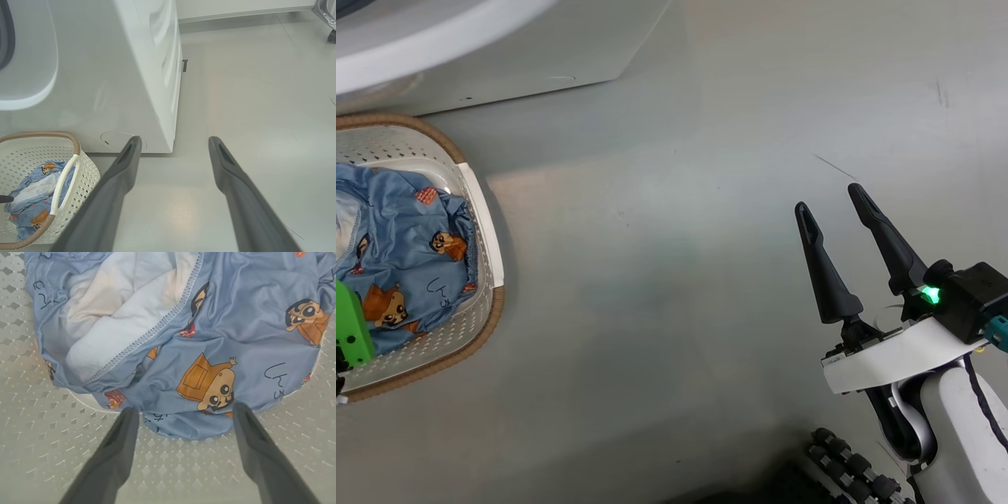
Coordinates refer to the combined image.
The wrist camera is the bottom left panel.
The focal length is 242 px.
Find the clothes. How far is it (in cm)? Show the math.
Position in the image: (241, 316)
Edge pixels: (33, 316), (329, 316)
Size in the image = 329 - 33 = 296 px
Real size ≈ 21.9 cm
Distance from the camera = focal length * real size / size in the image = 242 * 21.9 / 296 = 17.9 cm
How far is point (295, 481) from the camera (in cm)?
6.5
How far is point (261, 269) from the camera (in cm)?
17.4
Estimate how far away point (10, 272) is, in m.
0.17
